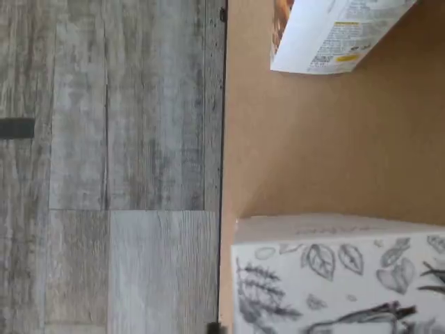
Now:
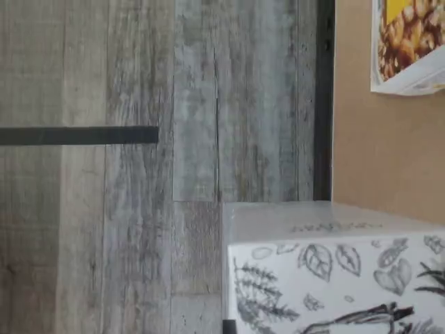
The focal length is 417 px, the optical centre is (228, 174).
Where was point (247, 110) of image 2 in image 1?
[144, 99]
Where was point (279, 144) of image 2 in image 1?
[182, 140]
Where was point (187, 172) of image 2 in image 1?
[68, 174]
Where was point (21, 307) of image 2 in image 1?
out of view
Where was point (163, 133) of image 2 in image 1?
[40, 126]
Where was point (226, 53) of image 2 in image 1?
[118, 30]
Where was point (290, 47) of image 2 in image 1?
[196, 23]
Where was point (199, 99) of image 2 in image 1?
[84, 86]
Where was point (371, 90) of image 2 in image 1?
[270, 67]
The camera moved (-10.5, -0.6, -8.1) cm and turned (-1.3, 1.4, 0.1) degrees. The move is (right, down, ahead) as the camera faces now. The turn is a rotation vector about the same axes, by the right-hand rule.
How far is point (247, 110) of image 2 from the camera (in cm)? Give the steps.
In image 1: (144, 99)
Lens distortion: small
Without the rotation = (144, 99) rotated by (1.3, -1.4, -0.1) degrees = (133, 89)
Disparity in x = 133 − 247 = -114 px
Pixels from centre = 133 − 228 = -95 px
Depth = (focal length × move right − pixels from centre × move ahead) ÷ disparity = (417 × (-10.5) − (-95) × (-8.1)) ÷ (-114) = (-4378.5 − 769.5) ÷ (-114) = -5148 ÷ (-114) = 45.2 cm
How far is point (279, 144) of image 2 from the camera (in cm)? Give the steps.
In image 1: (182, 140)
Lens distortion: small
Without the rotation = (182, 140) rotated by (1.3, -1.4, -0.1) degrees = (171, 130)
Disparity in x = 171 − 279 = -108 px
Pixels from centre = 171 − 228 = -57 px
Depth = (focal length × move right − pixels from centre × move ahead) ÷ disparity = (417 × (-10.5) − (-57) × (-8.1)) ÷ (-108) = (-4378.5 − 461.7) ÷ (-108) = -4840.2 ÷ (-108) = 44.8 cm
